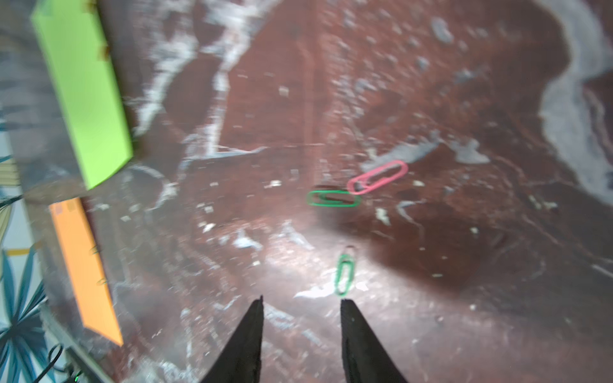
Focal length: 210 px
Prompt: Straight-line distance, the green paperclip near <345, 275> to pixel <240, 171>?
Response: roughly 92 millimetres

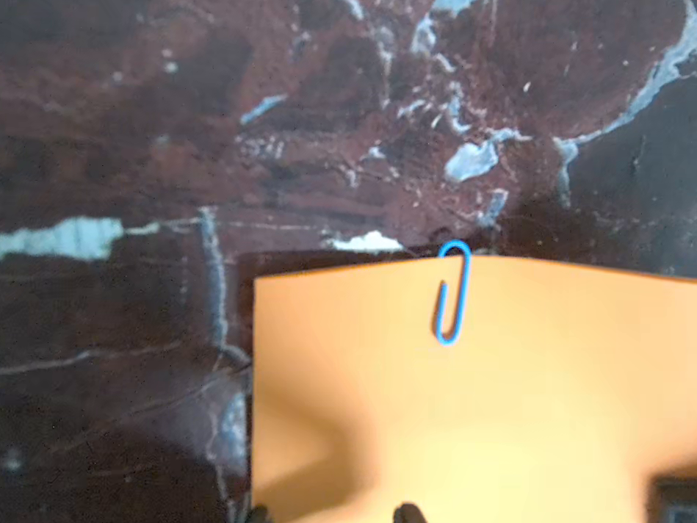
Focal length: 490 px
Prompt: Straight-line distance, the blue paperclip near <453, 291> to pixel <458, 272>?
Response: roughly 4 millimetres

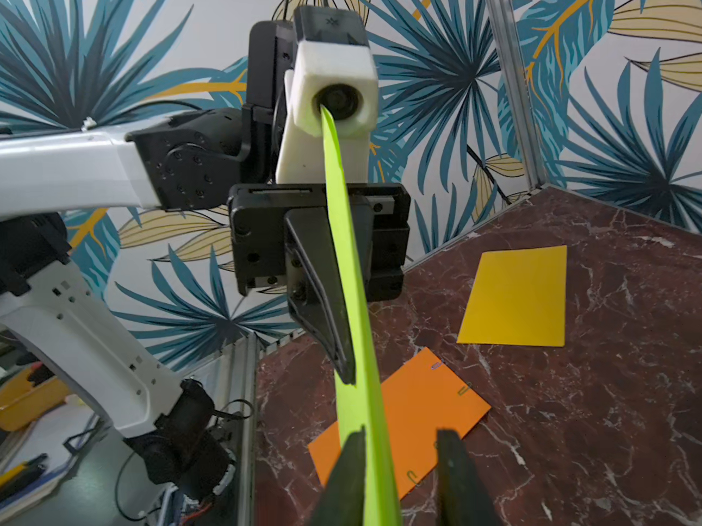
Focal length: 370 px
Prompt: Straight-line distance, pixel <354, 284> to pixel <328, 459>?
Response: roughly 417 millimetres

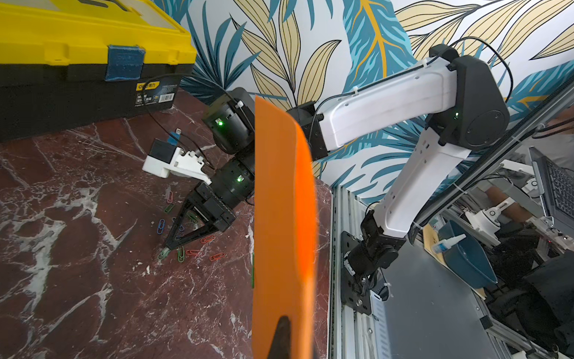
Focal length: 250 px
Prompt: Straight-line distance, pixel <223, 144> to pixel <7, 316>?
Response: roughly 284 millimetres

